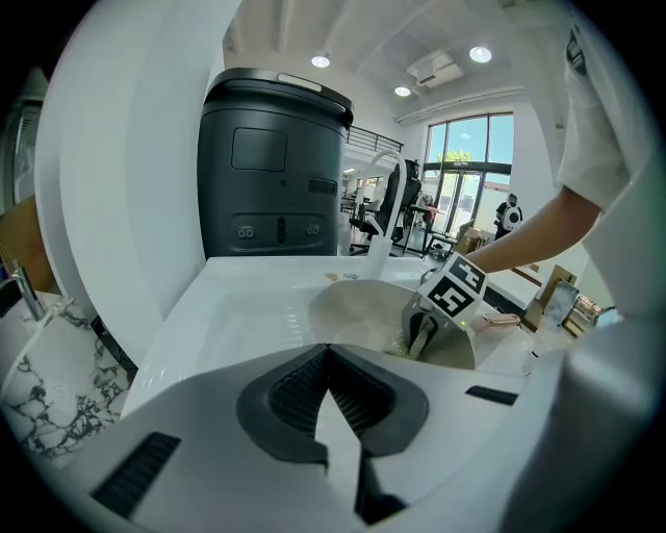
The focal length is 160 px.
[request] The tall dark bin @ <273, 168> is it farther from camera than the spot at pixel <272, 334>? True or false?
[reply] True
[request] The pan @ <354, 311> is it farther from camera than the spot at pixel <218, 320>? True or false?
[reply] True
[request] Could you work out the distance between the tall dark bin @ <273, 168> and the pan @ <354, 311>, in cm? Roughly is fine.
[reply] 46 centimetres
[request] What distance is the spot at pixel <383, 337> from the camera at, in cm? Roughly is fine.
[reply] 33 centimetres
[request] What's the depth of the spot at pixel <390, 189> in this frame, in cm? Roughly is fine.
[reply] 128 centimetres
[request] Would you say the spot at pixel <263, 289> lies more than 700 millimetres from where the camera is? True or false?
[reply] False
